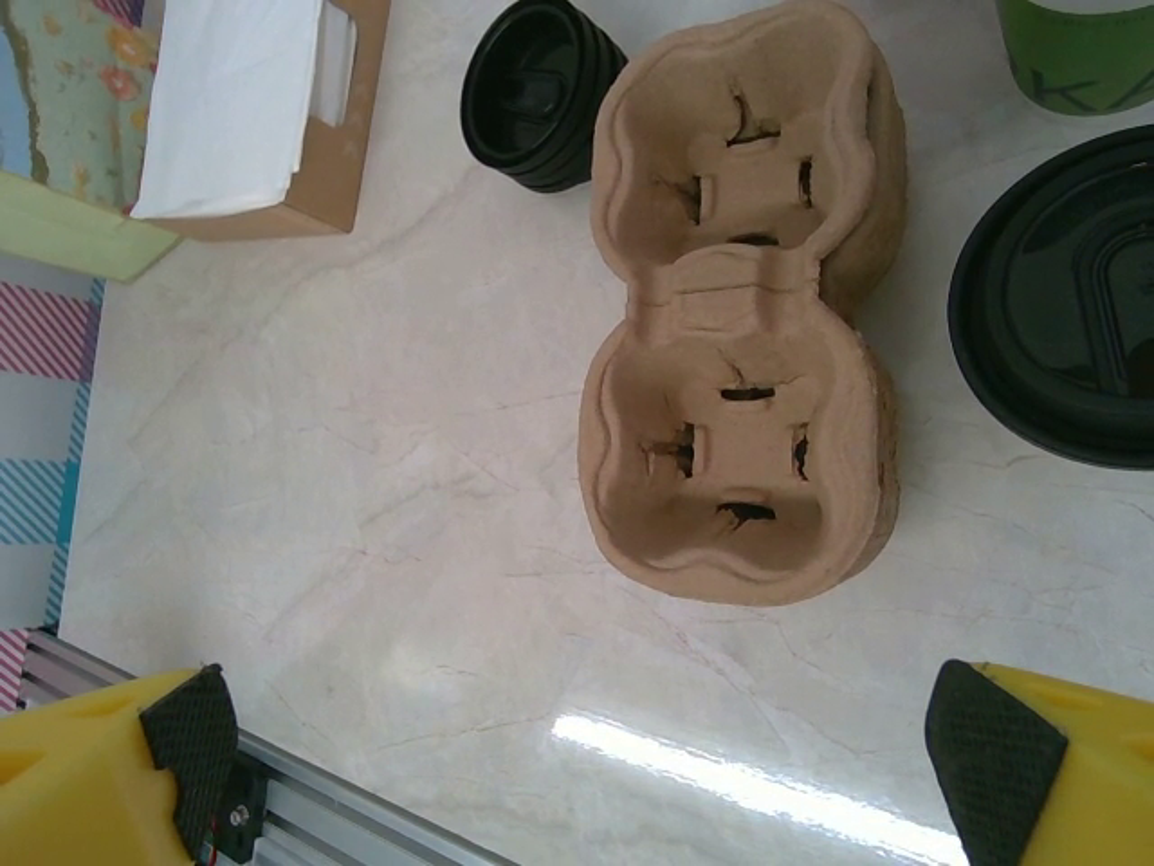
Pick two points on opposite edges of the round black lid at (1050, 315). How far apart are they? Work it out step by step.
Real size ≈ 7.9 cm
Opposite edges: (1050, 159), (1050, 451)
Apparent size = 451 − 159 = 292 px
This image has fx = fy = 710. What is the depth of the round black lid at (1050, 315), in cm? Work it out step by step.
Depth = focal length × real size / apparent size = 710 × 7.9 / 292 = 19.2 cm
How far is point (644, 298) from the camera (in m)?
0.269
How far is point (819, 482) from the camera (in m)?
0.236
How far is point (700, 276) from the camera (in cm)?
25.2
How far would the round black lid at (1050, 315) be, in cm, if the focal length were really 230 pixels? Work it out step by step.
Depth = focal length × real size / apparent size = 230 × 7.9 / 292 = 6.2 cm
